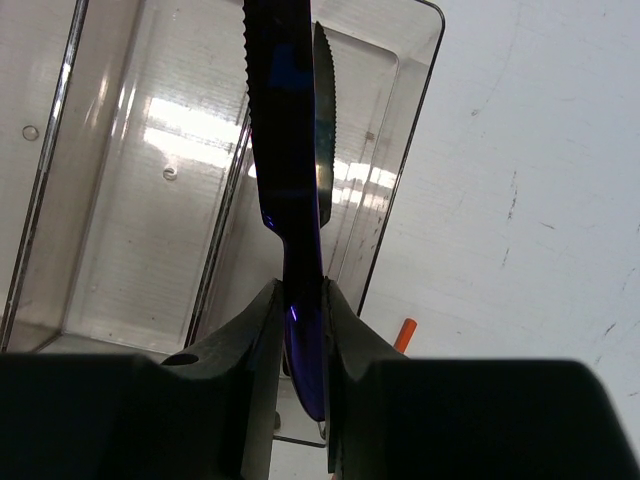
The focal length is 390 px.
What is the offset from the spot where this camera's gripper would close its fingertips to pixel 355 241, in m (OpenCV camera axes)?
(0.029, -0.020, 0.106)

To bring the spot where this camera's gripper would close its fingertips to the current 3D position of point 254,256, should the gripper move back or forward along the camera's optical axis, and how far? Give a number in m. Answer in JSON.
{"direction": "forward", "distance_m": 0.097}

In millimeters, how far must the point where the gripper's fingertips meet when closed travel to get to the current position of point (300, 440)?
95

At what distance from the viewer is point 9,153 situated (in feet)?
0.716

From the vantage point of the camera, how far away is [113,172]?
228 millimetres

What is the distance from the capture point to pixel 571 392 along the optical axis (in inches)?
1.28

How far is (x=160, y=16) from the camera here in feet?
0.728

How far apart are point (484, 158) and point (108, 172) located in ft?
0.780

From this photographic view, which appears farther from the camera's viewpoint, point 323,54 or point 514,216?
point 514,216

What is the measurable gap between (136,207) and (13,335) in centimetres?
9.0

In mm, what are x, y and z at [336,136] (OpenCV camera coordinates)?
(10, -68, 245)

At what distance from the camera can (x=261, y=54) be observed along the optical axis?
0.350 ft

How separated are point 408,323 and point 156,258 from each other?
0.168 metres

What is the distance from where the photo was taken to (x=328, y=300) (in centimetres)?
11.9

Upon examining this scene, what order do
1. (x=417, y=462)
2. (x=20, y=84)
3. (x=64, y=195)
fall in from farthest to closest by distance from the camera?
(x=20, y=84)
(x=64, y=195)
(x=417, y=462)

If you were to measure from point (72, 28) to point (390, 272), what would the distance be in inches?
8.30

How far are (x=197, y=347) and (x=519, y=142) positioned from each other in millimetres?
260

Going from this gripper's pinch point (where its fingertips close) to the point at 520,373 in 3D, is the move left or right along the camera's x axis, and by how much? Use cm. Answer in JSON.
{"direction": "right", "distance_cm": 2.4}

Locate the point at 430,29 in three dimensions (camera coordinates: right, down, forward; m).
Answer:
(0.057, -0.113, 0.202)

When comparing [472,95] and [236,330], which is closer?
[236,330]

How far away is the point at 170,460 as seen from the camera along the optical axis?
0.136 ft

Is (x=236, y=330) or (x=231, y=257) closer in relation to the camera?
(x=236, y=330)

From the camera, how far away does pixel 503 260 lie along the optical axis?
10.77 inches

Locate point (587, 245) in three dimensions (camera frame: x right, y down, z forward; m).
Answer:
(0.195, 0.000, 0.282)

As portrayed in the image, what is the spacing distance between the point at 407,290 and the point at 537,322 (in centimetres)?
10.4

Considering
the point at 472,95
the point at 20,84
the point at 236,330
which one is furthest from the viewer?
the point at 472,95

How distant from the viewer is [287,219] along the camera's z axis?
13.0cm
